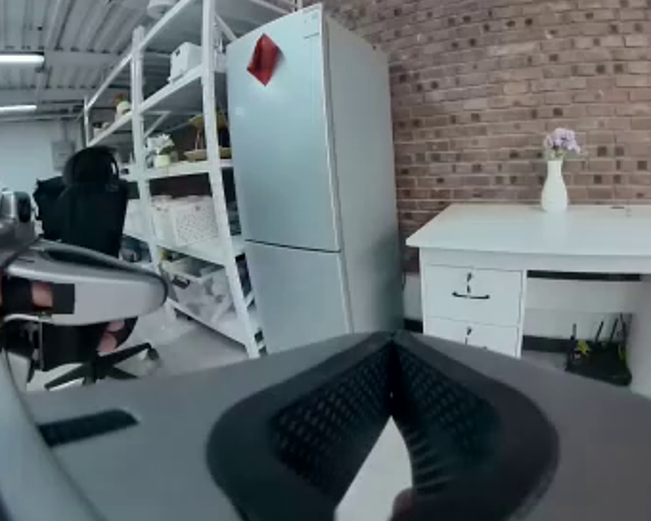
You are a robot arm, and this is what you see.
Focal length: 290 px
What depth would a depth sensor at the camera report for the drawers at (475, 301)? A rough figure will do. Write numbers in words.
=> eighty-one centimetres
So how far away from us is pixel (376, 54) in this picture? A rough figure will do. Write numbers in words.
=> one hundred five centimetres
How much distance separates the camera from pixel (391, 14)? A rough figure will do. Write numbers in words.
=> one hundred nine centimetres
